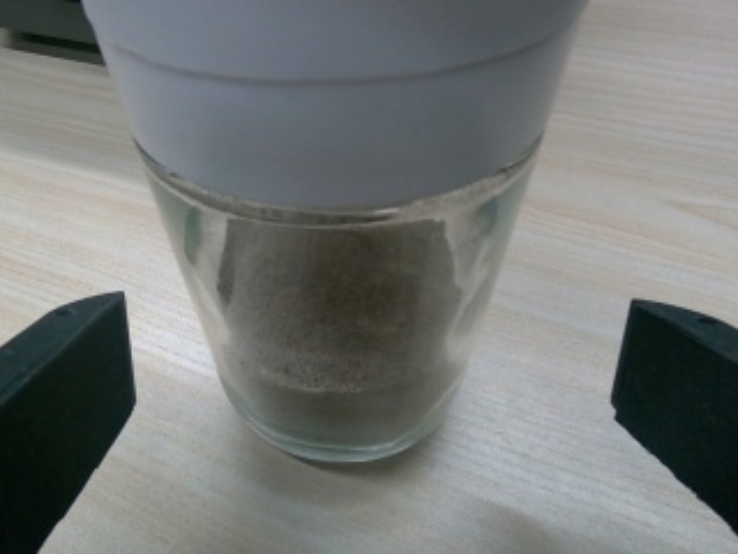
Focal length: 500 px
Of the spot at pixel x=5, y=335 and the white cap seen at x=337, y=130, the camera is closer to the white cap seen at x=337, y=130.
The estimated distance from the white cap seen at x=337, y=130 to the spot at pixel x=679, y=250 is six inches.
As for the spot at pixel x=201, y=444 and the spot at pixel x=547, y=278, the farther away is the spot at pixel x=547, y=278.
The spot at pixel x=310, y=231 lies at roughly three inches from the camera.
